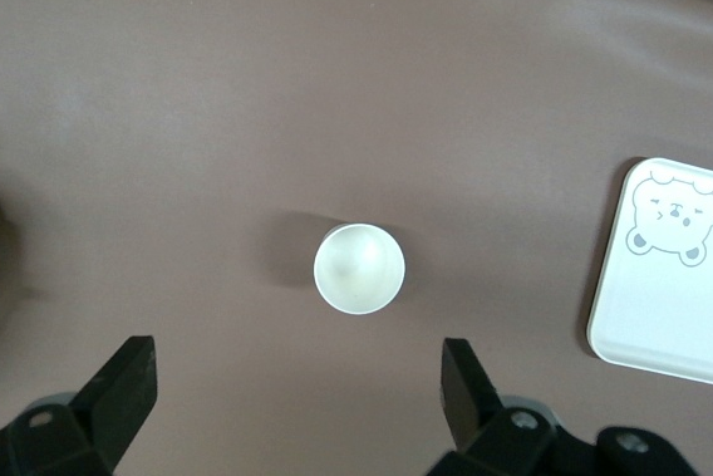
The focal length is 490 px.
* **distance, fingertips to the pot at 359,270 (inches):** 13
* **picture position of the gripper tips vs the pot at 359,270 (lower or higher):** lower
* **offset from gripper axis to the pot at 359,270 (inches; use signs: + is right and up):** [2, -2]
